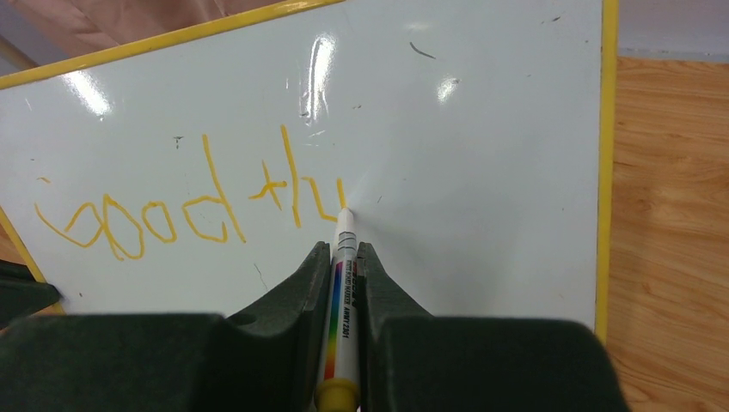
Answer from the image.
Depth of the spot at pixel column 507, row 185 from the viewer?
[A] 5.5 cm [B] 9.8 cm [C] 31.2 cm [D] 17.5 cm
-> [D] 17.5 cm
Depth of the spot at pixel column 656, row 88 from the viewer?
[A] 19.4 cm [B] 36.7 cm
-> [B] 36.7 cm
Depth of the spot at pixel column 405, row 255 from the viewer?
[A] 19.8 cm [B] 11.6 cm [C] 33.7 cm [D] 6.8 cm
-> [A] 19.8 cm
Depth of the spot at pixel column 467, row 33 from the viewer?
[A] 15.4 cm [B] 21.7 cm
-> [A] 15.4 cm
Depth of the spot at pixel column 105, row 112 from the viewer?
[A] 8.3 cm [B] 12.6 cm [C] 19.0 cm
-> [C] 19.0 cm
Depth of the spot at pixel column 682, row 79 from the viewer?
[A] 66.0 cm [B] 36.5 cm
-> [B] 36.5 cm
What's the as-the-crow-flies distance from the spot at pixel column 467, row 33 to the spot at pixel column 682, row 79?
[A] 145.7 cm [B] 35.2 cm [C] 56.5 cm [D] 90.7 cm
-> [B] 35.2 cm
